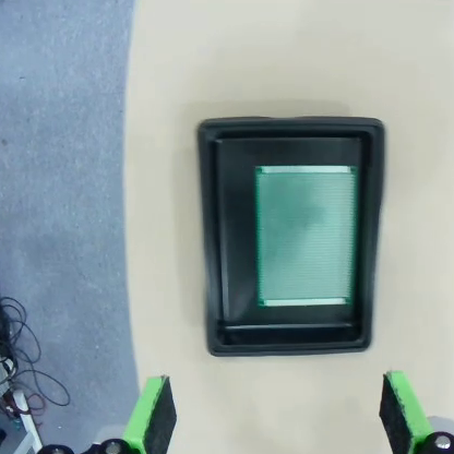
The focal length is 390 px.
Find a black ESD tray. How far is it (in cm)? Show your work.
Pixel: (249, 322)
Opposite edges: (290, 119), (293, 354)
Apparent span = sqrt((293 - 290)^2 + (354 - 119)^2) = 235 px
True span ≈ 18.9 cm
Distance from the camera = focal length * true span / apparent span = 390 * 18.9 / 235 = 31.4 cm
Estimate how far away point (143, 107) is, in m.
0.29
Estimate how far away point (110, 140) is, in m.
1.13
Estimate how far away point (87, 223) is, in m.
1.20
